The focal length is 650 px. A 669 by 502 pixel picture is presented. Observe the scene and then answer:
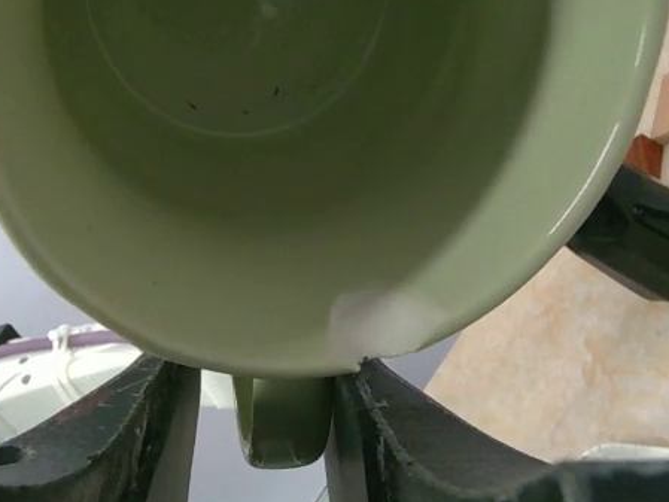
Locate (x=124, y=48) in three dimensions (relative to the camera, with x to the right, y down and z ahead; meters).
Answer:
(-0.041, -0.040, 0.123)

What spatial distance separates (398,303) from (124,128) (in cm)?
6.1

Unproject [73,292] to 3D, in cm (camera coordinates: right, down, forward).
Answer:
(-3.6, 0.6, 8.6)

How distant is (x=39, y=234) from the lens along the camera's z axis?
0.08 metres

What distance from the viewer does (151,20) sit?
0.407 feet

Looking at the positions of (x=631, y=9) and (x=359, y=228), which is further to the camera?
(x=359, y=228)

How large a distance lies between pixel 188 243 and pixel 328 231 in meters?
0.03

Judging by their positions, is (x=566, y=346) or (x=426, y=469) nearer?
(x=426, y=469)

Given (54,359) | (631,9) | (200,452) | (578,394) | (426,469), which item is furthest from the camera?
(200,452)

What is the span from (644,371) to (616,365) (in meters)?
0.03

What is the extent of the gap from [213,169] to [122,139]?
0.063ft

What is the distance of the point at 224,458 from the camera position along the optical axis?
2.779ft

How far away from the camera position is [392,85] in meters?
0.13

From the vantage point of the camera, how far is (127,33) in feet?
0.40

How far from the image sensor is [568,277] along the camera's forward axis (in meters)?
0.64

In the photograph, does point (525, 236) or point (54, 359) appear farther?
point (54, 359)

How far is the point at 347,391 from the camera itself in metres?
0.10

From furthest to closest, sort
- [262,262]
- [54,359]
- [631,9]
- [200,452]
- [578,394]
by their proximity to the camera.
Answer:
[200,452] > [578,394] > [54,359] > [262,262] > [631,9]

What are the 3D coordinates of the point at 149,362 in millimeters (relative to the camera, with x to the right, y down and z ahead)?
(-30, 18, 104)

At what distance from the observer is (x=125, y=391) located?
0.10 meters

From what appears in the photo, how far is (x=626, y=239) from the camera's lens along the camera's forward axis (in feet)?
1.58

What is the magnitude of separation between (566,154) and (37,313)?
752mm

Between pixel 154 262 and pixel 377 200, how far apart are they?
45mm
